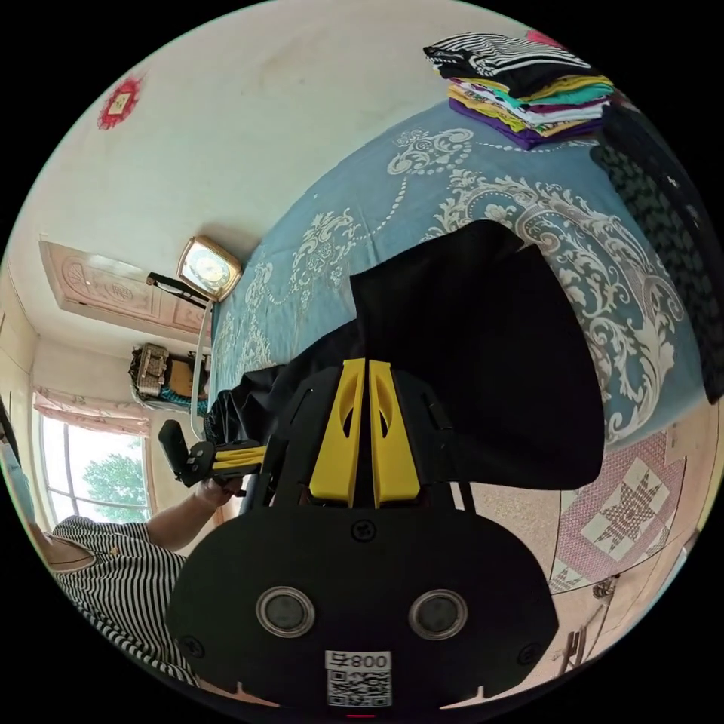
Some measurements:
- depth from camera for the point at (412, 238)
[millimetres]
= 295
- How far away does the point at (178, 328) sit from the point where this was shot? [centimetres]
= 149.0
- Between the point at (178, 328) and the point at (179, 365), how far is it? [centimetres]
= 49.2
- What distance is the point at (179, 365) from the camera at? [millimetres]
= 1746
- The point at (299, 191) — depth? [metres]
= 0.616
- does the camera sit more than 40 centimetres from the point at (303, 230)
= Yes.
